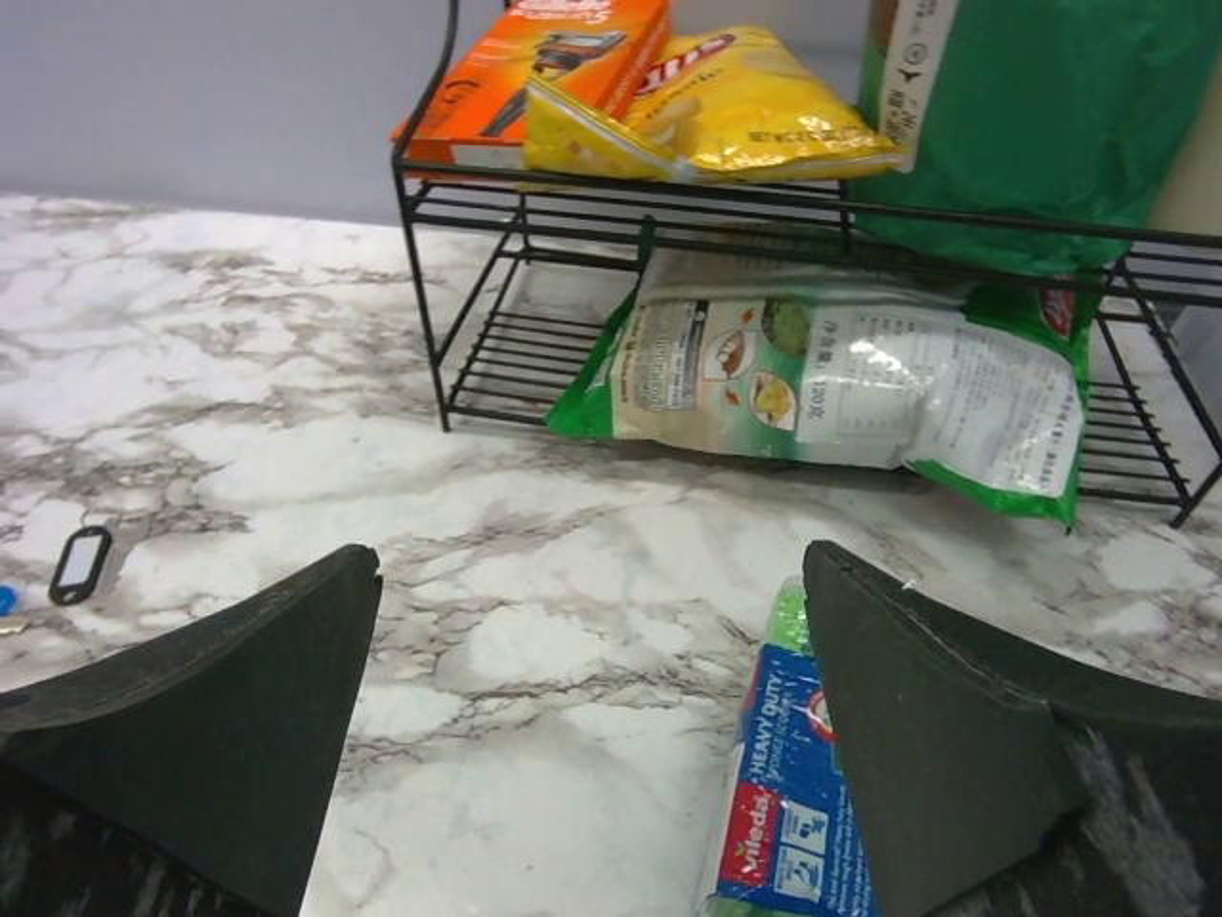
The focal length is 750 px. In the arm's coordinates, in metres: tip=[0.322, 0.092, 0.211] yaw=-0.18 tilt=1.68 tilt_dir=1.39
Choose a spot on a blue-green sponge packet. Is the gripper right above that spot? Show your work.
Blue-green sponge packet: pixel (783, 812)
Spot straight below the gripper: (595, 888)
Gap right in the picture ≈ 0.060 m
Gap up in the picture ≈ 0.000 m
Picture right, in the arm's axes = (cos(yaw), sin(yaw)) = (cos(-0.18), sin(-0.18)) = (0.984, -0.179)
Picture up, in the arm's axes = (-sin(yaw), cos(yaw)) = (0.179, 0.984)
Move = gap right × picture right + gap up × picture up = 0.060 × (0.984, -0.179) + 0.000 × (0.179, 0.984) = (0.059, -0.011) m
New position = tip + move = (0.322, 0.092) + (0.059, -0.011) = (0.381, 0.081) m
Distance to move = √(0.059² + (-0.011)²) = 0.060 m
Lined up (within 0.02 m)? 0.060 ≥ 0.02, so no
